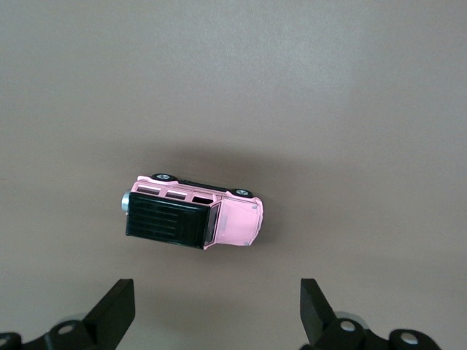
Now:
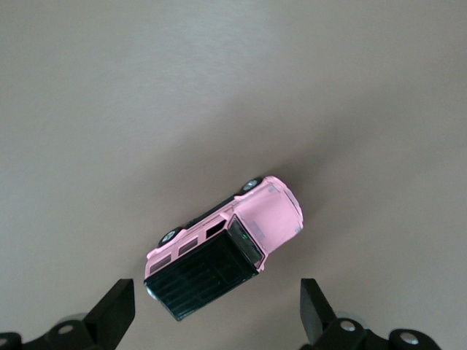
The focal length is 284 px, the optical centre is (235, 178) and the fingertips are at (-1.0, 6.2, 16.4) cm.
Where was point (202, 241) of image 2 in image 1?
[188, 201]
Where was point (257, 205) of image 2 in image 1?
[237, 209]
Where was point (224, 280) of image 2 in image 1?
[179, 235]
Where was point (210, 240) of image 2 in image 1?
[194, 205]
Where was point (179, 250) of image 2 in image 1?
[167, 193]
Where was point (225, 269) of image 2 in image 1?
[186, 230]
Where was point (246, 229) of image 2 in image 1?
[218, 217]
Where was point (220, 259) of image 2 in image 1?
[189, 221]
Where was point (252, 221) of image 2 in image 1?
[226, 215]
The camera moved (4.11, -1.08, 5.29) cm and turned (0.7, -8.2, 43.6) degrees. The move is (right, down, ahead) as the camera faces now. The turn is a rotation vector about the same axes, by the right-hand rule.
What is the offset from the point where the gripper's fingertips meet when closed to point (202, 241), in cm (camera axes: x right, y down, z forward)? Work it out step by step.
In image 1: (188, 201)
Lens distortion: small
Corrected for the turn = (188, 201) rotated by (-0.7, 8.2, -43.6) degrees = (255, 215)
Shift in x = 255 − 202 = 53 px
Pixels from centre = 255 − 235 = 20 px
Depth = (focal length × move right − pixels from centre × move ahead) ÷ shift = (284 × 4.11 − 20 × 5.29) ÷ 53 = (1167.24 − 105.8) ÷ 53 = 1061.44 ÷ 53 = 20.0 cm
Right of the camera = (x − centre x) × depth ÷ focal length = (202 − 235) × 20.0 ÷ 284 = -2.3 cm
Down from the camera = (y − centre y) × depth ÷ focal length = (241 − 178) × 20.0 ÷ 284 = 4.4 cm
From the fingertips = (right, down, depth) − fingertips = (-2.3, 4.4, 20.0) − (-1.0, 6.2, 16.4) = (-1.3, -1.8, 3.6) cm
Would closing now pinch that exact spot? no
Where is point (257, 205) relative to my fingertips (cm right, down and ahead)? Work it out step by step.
In image 1: (237, 209)
Lens distortion: small
Corrected for the turn = (237, 209) rotated by (-0.7, 8.2, -43.6) degrees = (297, 188)
Shift in x = 297 − 257 = 40 px
Pixels from centre = 297 − 235 = 62 px
Depth = (focal length × move right − pixels from centre × move ahead) ÷ shift = (284 × 4.11 − 62 × 5.29) ÷ 40 = (1167.24 − 327.98) ÷ 40 = 839.26 ÷ 40 = 21.0 cm
Right of the camera = (x − centre x) × depth ÷ focal length = (257 − 235) × 21.0 ÷ 284 = 1.6 cm
Down from the camera = (y − centre y) × depth ÷ focal length = (205 − 178) × 21.0 ÷ 284 = 2.0 cm
From the fingertips = (right, down, depth) − fingertips = (1.6, 2.0, 21.0) − (-1.0, 6.2, 16.4) = (2.6, -4.2, 4.6) cm
Would closing now pinch that exact spot? no
